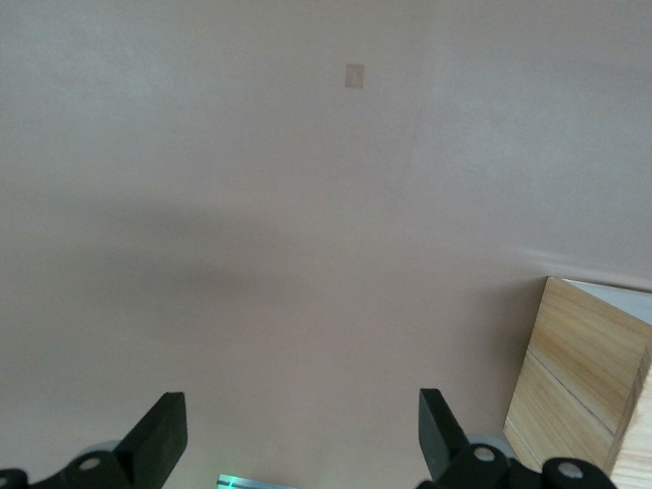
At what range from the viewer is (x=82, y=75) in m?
0.52

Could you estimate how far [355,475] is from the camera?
0.64 metres

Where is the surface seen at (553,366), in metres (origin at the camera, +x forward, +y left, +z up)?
(0.504, -0.289, -0.151)

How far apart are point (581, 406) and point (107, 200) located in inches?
25.78

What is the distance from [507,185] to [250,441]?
0.55 metres

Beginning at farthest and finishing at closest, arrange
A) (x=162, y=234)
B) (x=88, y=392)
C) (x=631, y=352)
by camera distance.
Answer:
(x=88, y=392), (x=162, y=234), (x=631, y=352)

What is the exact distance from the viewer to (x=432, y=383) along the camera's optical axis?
0.59 meters

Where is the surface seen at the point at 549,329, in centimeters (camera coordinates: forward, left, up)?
(53.2, -29.9, -10.9)

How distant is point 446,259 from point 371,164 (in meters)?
0.17

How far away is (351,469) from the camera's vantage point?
0.63m

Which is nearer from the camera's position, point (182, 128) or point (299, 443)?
point (182, 128)

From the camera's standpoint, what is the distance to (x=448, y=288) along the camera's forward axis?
56.5 centimetres

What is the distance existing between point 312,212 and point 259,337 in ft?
0.67

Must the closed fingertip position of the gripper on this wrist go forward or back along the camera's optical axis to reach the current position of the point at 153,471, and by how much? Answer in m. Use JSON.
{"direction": "back", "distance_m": 0.042}

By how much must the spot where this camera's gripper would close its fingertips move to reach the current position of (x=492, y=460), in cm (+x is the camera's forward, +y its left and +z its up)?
(-6.4, -5.2, 0.8)

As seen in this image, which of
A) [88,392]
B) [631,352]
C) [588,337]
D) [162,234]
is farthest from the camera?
[88,392]

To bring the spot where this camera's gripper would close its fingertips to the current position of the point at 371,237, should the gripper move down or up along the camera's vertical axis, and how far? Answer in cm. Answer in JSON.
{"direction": "up", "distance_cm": 7.8}

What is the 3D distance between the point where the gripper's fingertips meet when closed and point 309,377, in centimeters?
45.6

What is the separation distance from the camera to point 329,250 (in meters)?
0.56

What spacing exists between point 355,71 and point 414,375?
438 mm

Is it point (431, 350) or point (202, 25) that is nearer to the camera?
point (202, 25)

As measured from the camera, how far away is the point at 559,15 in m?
0.48

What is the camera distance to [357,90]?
0.51 meters

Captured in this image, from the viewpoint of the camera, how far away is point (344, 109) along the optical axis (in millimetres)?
517

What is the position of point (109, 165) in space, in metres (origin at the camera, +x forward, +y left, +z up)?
(0.543, 0.304, 0.116)

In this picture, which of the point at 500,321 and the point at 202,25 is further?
the point at 500,321

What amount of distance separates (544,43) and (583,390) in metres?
0.42
